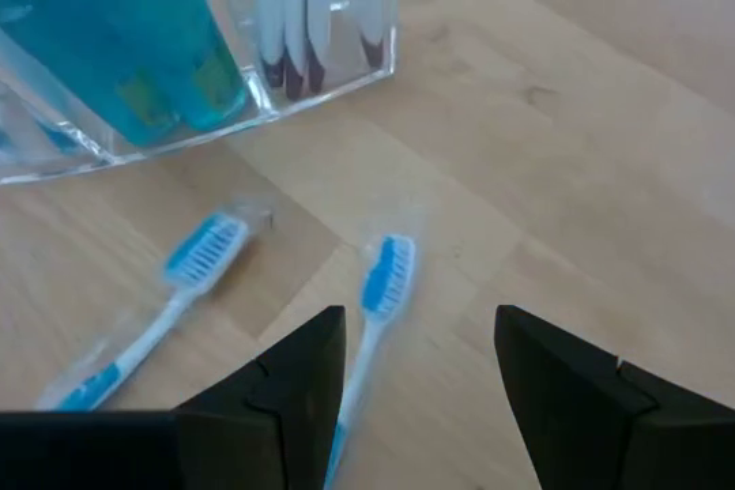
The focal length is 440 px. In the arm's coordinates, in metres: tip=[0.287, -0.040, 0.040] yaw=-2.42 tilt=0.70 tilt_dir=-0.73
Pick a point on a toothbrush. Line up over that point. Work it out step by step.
Toothbrush: at (389, 283)
Going straight down, the gripper lands at: (421, 342)
Gap right in the picture ≈ -0.010 m
Gap up in the picture ≈ 0.018 m
Picture right, in the arm's axes = (cos(yaw), sin(yaw)) = (cos(-2.42), sin(-2.42)) = (-0.751, -0.661)
Picture up, in the arm's axes = (-sin(yaw), cos(yaw)) = (0.661, -0.751)
Move = gap right · picture right + gap up · picture up = -0.010 · (-0.751, -0.661) + 0.018 · (0.661, -0.751) = (0.019, -0.007) m
New position = tip + move = (0.287, -0.040) + (0.019, -0.007) = (0.306, -0.047) m
Length of the move = √(0.019² + (-0.007)²) = 0.02025 m
Already lined up (within 0.02 m)? 0.02025 ≥ 0.02, so no
